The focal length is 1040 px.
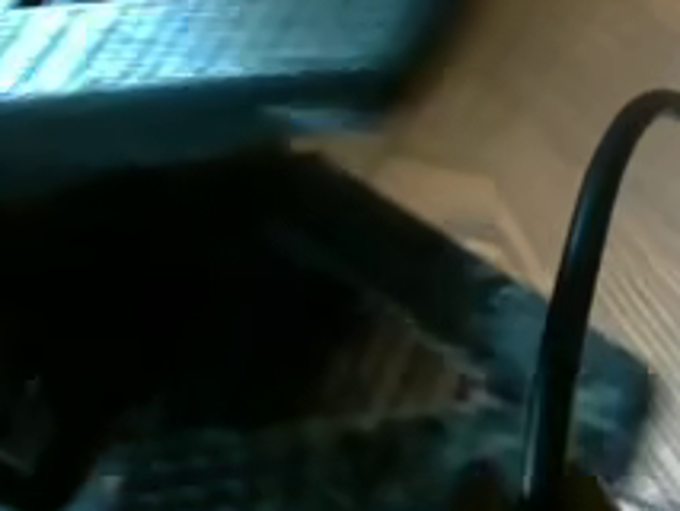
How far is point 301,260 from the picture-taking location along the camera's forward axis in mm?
165

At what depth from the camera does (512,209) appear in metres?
0.729

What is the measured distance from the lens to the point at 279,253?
0.167 meters

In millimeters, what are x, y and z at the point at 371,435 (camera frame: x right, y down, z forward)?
(5, 24, 145)

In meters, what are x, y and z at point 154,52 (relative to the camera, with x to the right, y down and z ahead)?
(-0.012, -0.014, 0.074)

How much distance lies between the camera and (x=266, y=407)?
0.155 m

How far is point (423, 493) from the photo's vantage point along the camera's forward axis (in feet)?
0.450

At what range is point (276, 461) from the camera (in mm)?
150

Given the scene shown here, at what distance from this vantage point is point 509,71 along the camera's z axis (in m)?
0.780

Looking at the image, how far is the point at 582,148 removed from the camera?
2.250 feet

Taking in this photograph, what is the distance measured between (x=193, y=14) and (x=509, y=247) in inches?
25.82

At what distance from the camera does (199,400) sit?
161 mm

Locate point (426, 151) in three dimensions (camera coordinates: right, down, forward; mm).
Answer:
(71, -84, 841)
